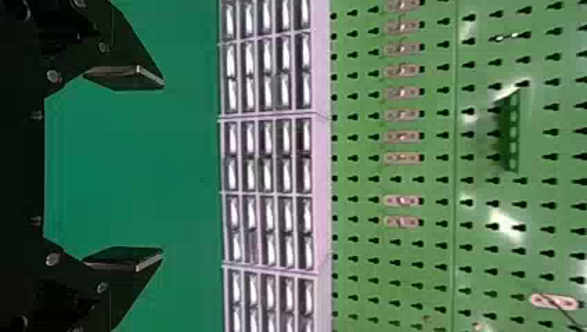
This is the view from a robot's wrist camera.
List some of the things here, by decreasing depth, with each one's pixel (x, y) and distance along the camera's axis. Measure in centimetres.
- green perforated pegboard: [460, 126]; 65.0 cm
- white compartment organizer: [274, 54]; 61.8 cm

